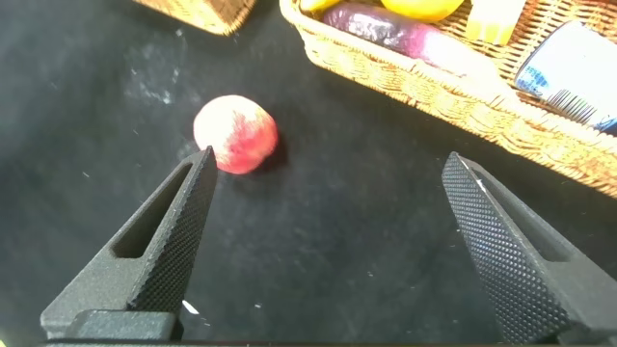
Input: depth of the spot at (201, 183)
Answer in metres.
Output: 0.111 metres
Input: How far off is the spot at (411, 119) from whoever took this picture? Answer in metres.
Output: 0.271 metres
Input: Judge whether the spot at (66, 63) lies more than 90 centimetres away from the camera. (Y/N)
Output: N
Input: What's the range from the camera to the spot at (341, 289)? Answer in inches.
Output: 10.2 inches
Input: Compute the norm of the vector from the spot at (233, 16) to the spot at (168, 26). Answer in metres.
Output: 0.111 metres
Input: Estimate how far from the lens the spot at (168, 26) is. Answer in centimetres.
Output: 40.1 centimetres
